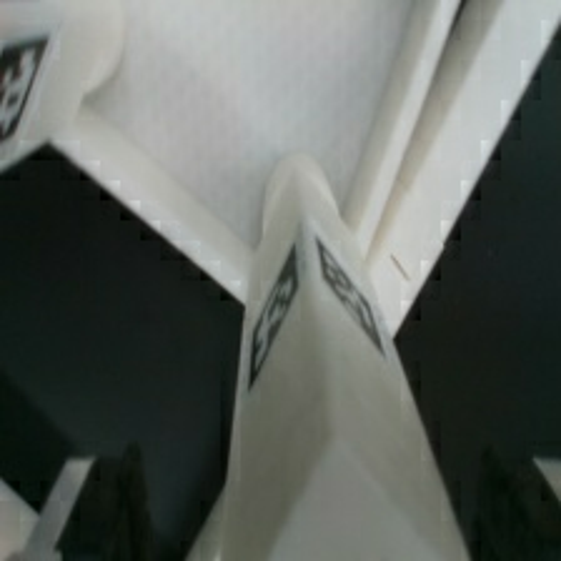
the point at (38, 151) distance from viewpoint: 7 in
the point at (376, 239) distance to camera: 7 in
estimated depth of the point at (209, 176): 7 in
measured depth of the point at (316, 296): 3 in
